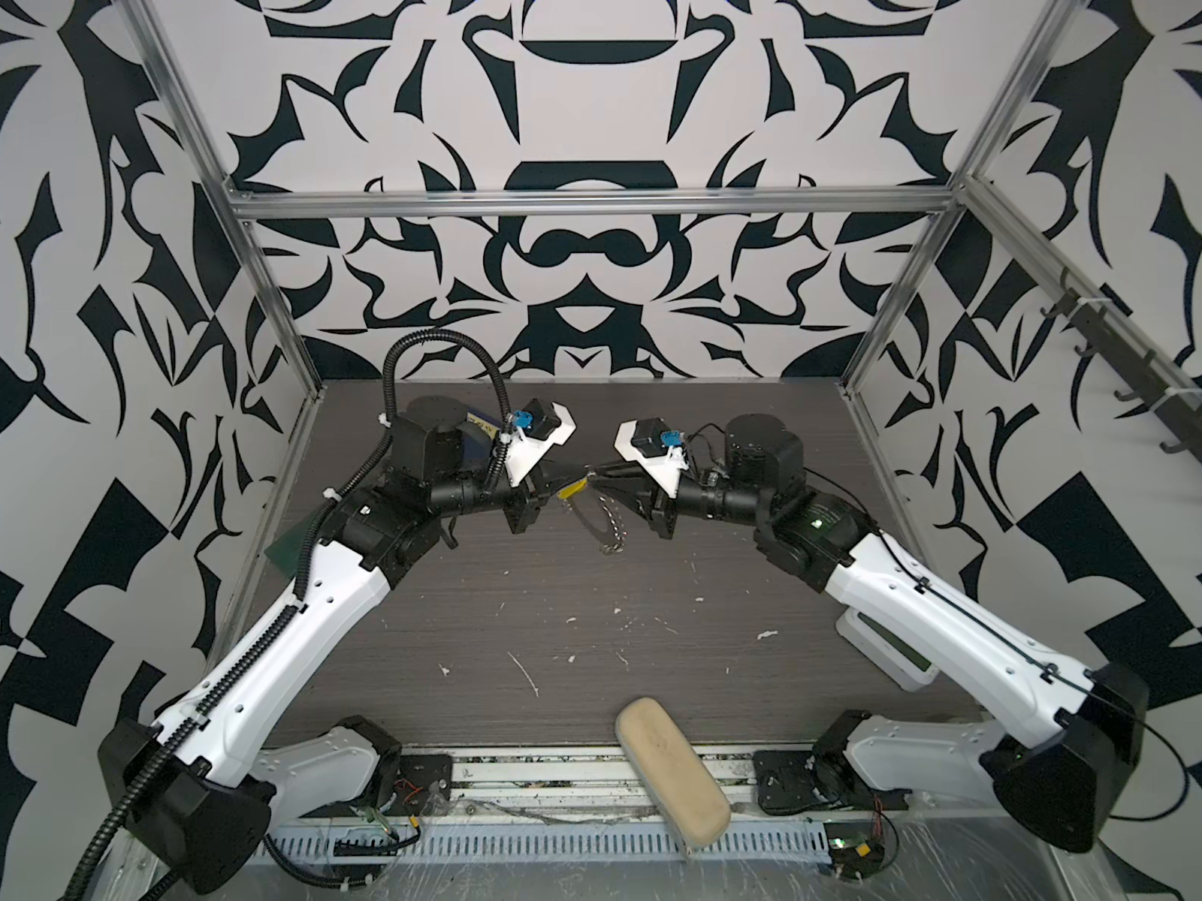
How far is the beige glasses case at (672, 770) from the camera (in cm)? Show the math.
Real size: about 7.6 cm
Opposite edges: (646, 786), (697, 755)
Apparent size = sqrt((697 - 646)^2 + (786 - 755)^2) = 60 px
Focal length: about 570 px
Distance = focal length * real size / apparent size = 570 * 7.6 / 60 = 72.2 cm
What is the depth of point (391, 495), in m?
0.545
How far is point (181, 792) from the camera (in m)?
0.372
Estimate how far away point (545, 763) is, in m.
0.785
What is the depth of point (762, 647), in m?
0.879
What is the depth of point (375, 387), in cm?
127.2
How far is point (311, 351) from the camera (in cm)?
120.7
